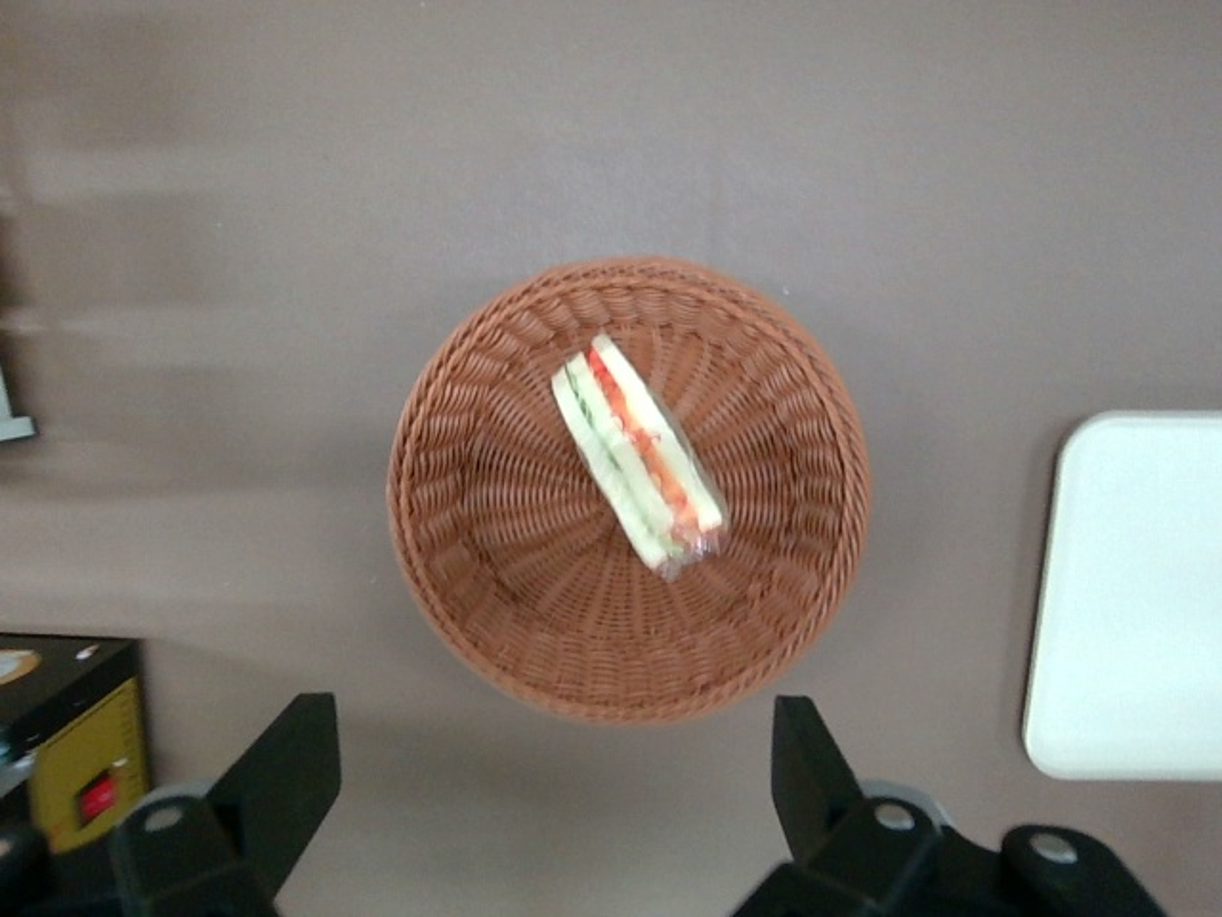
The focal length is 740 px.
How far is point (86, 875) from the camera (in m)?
0.099
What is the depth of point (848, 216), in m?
0.469
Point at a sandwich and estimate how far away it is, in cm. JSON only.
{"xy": [634, 455], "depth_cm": 39.8}
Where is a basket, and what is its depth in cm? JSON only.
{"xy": [461, 553], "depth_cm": 49.2}
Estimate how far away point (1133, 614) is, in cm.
52.0
